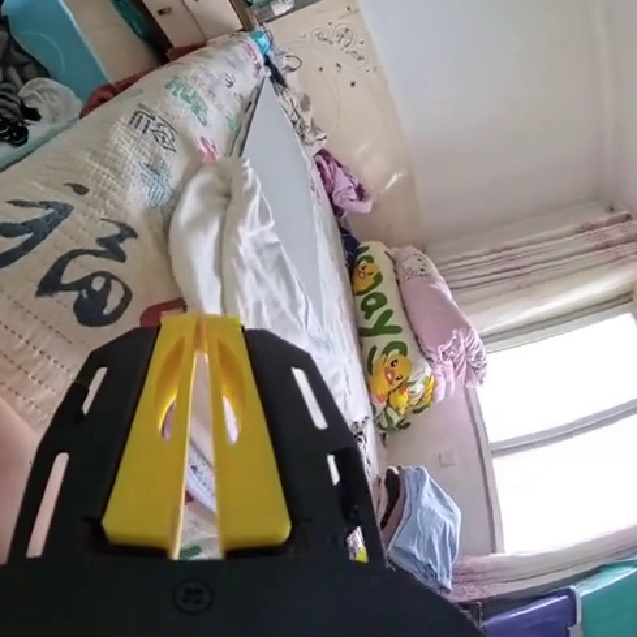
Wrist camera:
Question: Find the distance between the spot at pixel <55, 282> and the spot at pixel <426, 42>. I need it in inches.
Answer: approximately 137.5 inches

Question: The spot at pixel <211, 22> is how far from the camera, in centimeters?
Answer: approximately 173.5 centimeters

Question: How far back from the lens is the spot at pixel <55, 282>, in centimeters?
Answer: approximately 21.0 centimeters

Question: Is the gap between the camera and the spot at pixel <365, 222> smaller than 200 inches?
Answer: yes

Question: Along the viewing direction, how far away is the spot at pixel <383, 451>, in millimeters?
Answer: approximately 2706 millimeters

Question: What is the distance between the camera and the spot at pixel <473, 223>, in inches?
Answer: approximately 152.4 inches

